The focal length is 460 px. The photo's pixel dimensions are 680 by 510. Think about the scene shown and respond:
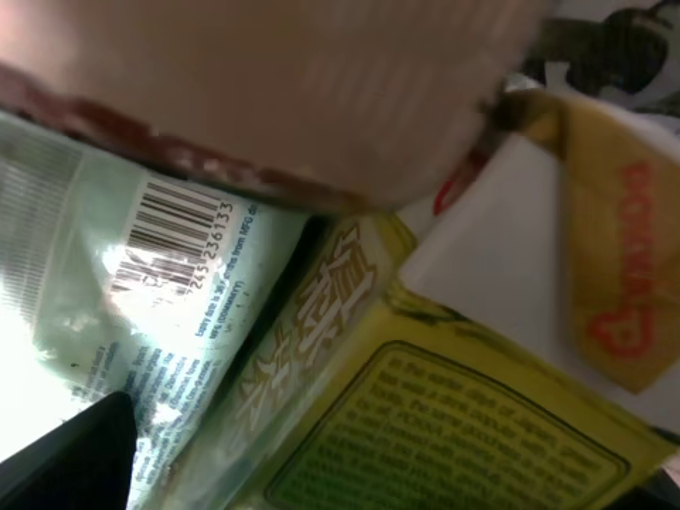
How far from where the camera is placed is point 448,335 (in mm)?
50

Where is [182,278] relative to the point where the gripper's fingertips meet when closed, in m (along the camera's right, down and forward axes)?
(-0.016, -0.030, -0.021)

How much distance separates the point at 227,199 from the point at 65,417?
57mm

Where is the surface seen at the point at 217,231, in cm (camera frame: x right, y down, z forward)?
(-1.9, -0.4, 7.1)

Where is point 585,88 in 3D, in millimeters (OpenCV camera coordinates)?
(43, -29, 85)

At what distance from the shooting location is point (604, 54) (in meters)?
0.083

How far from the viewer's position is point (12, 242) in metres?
0.067

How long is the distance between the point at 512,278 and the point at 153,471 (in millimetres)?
87

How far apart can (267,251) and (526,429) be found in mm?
44

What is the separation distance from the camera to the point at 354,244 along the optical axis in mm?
62

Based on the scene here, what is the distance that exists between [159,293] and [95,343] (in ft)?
0.054

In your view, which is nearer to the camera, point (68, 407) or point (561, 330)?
point (561, 330)

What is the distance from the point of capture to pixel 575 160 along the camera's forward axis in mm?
48

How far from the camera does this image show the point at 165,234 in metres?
0.069

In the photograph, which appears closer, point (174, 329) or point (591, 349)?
point (591, 349)

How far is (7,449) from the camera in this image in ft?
0.283

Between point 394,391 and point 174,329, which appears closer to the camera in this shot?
point 394,391

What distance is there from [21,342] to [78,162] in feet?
0.117

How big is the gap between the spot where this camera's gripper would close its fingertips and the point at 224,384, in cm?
1.7

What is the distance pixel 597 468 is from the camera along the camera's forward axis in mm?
55

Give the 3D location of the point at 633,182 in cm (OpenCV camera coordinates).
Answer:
(2.9, -0.7, 4.8)

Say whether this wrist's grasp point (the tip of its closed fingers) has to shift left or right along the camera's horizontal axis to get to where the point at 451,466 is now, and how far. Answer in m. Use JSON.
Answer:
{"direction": "right", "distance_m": 0.023}

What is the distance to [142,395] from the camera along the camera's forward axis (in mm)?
86
